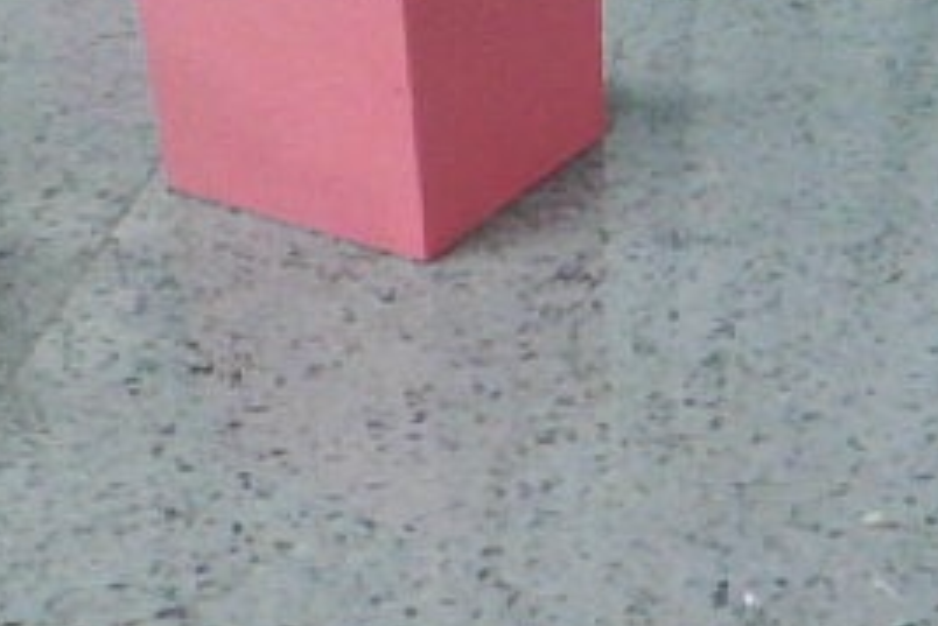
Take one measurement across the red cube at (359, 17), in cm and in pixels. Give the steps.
Real size ≈ 8.1 cm
Opposite edges: (145, 23), (600, 11)
Size in the image = √((600 − 145)² + (23 − 11)²) = 455 px
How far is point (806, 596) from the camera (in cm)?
22.0
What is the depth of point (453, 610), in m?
0.220
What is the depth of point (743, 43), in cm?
37.5
